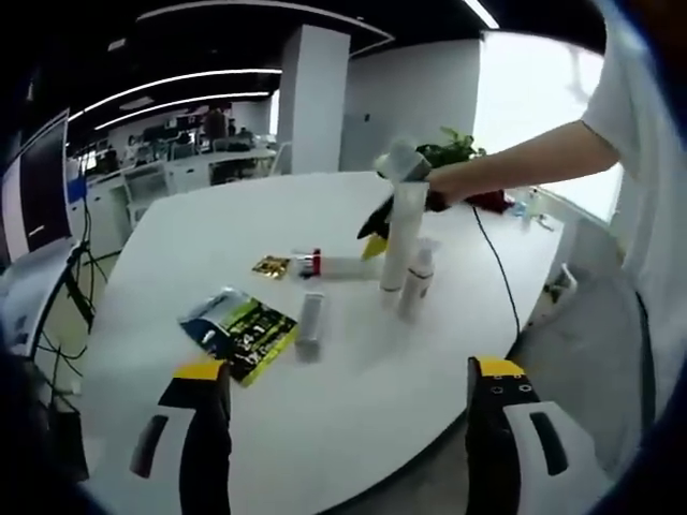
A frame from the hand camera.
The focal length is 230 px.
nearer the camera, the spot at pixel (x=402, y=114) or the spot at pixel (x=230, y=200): the spot at pixel (x=230, y=200)
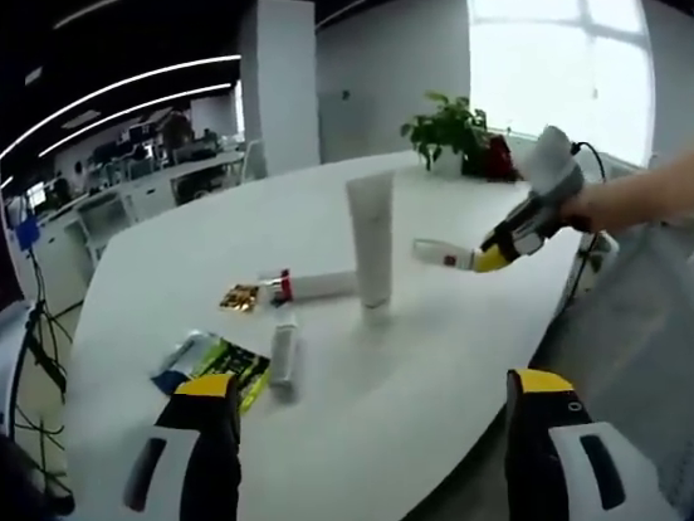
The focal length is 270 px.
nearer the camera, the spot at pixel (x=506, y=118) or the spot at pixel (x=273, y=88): the spot at pixel (x=506, y=118)
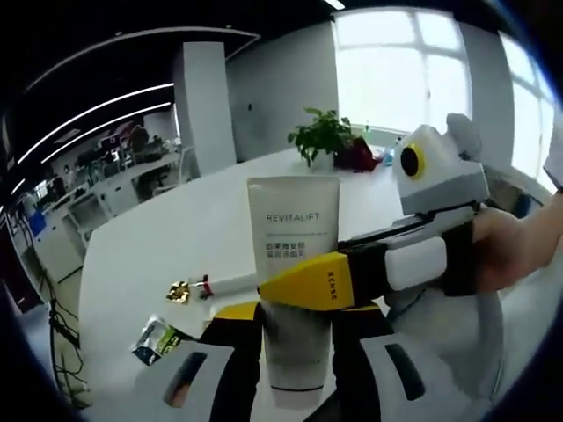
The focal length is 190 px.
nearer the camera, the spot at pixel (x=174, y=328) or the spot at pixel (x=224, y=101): the spot at pixel (x=174, y=328)
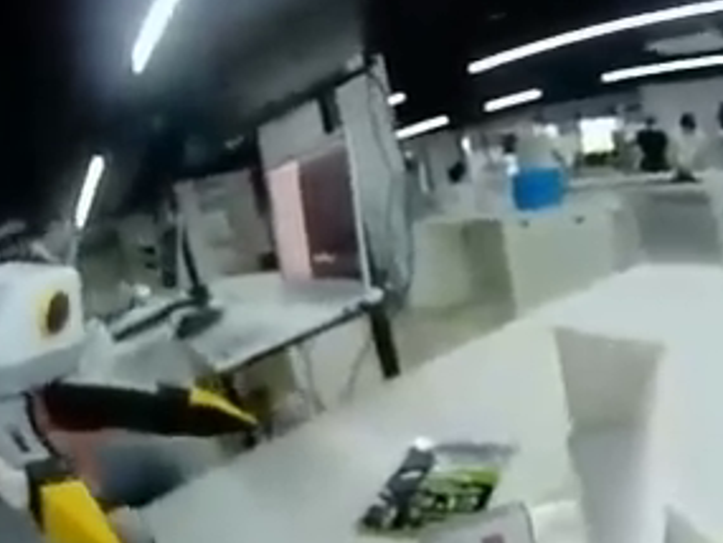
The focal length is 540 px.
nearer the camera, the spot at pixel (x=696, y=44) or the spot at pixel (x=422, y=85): the spot at pixel (x=696, y=44)
